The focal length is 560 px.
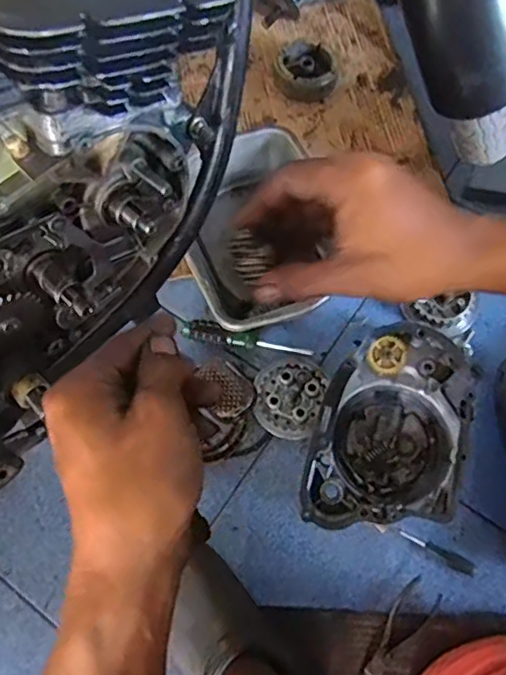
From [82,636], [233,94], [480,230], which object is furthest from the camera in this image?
[233,94]

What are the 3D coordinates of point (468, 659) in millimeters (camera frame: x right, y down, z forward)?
(231, 345, 614)

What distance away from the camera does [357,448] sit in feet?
2.385

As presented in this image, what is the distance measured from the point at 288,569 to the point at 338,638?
9.2 cm

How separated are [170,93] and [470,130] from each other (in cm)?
38.0

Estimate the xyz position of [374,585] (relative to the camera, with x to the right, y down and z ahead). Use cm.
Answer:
(14.6, 29.6, 68.3)

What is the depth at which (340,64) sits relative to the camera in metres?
0.965

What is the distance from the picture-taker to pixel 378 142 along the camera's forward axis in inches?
35.11

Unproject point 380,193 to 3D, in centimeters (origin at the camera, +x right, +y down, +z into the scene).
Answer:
(6.5, -7.3, 28.4)

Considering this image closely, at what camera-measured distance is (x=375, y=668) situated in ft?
2.099

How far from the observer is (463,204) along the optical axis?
0.853 meters

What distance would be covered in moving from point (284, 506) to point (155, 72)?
1.764ft

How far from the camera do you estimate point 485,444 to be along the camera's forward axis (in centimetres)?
72.0

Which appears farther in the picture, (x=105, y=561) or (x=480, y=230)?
(x=480, y=230)

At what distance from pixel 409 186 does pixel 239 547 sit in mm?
541

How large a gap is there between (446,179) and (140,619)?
83.0 centimetres

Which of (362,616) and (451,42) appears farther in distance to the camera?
(362,616)

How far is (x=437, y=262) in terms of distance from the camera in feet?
0.968

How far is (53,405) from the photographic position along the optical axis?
24.9 centimetres

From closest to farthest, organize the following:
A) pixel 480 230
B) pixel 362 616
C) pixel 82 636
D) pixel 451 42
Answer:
pixel 82 636
pixel 480 230
pixel 451 42
pixel 362 616

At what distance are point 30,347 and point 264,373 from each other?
37.0cm

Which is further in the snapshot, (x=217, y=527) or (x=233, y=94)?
(x=217, y=527)

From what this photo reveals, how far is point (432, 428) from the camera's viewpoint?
72.0 centimetres
